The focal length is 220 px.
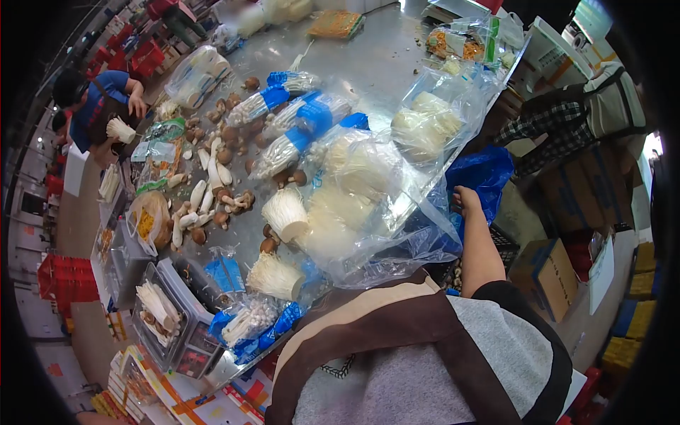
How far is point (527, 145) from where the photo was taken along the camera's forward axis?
1211 mm

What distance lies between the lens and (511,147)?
129.6cm

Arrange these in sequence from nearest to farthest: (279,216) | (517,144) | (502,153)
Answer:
(279,216)
(502,153)
(517,144)

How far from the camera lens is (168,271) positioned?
0.506 metres

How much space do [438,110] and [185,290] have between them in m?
0.846

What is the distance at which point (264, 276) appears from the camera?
1.572 ft

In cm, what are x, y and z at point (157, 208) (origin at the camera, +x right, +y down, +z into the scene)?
(-60.4, -0.8, 55.3)

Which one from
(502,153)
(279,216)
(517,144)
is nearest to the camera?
(279,216)

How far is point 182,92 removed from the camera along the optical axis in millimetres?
615

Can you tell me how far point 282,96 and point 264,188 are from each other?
0.891 feet

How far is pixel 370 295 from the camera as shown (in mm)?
215

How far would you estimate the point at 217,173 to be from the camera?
58.2 cm

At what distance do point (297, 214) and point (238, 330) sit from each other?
32.6 cm

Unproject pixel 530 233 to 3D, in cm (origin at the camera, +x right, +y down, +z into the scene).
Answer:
(139.6, 16.3, 108.3)

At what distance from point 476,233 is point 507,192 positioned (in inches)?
52.52

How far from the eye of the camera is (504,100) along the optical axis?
118.6 cm

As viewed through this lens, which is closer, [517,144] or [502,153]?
[502,153]

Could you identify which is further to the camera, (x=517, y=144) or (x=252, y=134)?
(x=517, y=144)

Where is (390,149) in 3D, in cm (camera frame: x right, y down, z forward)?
(10.0, -11.4, 38.3)

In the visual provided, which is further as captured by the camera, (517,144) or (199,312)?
(517,144)

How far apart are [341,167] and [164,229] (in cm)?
64.8

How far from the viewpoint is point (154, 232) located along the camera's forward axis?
0.527m

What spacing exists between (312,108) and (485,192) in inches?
23.33
